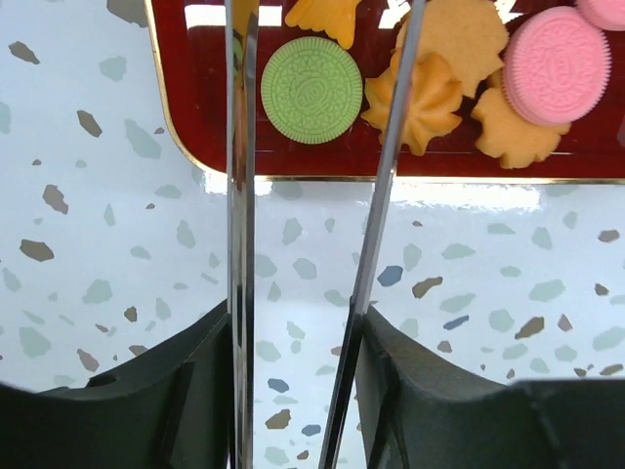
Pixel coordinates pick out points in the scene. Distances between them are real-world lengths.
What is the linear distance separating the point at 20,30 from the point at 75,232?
0.100 metres

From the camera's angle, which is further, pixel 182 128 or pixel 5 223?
pixel 5 223

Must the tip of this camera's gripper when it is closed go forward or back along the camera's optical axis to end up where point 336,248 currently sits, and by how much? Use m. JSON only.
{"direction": "forward", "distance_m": 0.063}

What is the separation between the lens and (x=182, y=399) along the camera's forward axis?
69mm

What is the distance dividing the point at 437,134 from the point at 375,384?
119mm

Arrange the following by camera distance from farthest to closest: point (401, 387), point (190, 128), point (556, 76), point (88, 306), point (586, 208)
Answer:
1. point (88, 306)
2. point (586, 208)
3. point (190, 128)
4. point (556, 76)
5. point (401, 387)

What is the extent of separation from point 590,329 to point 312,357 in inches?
6.76

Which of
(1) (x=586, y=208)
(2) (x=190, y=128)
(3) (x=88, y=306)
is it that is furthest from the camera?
(3) (x=88, y=306)

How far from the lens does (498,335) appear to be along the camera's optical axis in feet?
0.769

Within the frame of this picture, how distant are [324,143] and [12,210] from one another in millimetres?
178

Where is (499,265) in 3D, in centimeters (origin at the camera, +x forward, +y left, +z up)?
(21.2, -10.1, -1.5)

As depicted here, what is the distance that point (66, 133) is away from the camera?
188 mm

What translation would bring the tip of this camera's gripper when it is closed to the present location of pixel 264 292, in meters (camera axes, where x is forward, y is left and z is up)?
(0.079, 0.024, -0.008)

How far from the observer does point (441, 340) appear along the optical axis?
23.8 cm

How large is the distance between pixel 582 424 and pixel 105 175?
21.8 centimetres

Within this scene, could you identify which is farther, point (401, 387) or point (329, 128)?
point (329, 128)

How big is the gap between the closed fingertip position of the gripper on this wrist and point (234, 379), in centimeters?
4.3

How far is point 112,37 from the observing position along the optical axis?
16.7 cm

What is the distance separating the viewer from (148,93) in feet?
0.583

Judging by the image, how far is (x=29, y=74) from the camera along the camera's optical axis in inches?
6.93

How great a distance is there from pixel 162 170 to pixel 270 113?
6.8 cm

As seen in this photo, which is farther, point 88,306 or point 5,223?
point 88,306

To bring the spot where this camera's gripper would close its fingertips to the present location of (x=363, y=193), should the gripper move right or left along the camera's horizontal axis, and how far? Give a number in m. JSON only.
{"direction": "right", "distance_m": 0.031}

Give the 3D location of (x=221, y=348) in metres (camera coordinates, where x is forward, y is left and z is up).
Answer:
(0.097, 0.025, -0.028)

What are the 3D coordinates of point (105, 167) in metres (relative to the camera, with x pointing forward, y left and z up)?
(0.195, 0.110, 0.036)

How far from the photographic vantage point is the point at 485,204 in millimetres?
196

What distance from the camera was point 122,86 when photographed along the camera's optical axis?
177mm
